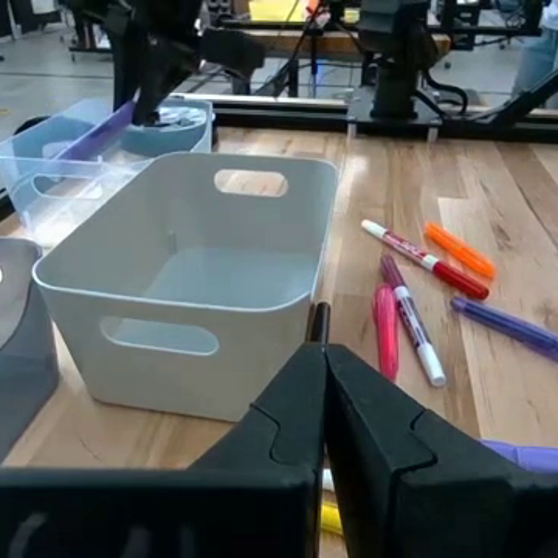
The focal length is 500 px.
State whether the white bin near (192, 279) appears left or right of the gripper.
Left.

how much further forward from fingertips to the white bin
29.0 centimetres.

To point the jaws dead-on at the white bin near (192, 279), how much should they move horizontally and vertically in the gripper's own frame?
Left by 8.6 centimetres and down by 8.4 centimetres.

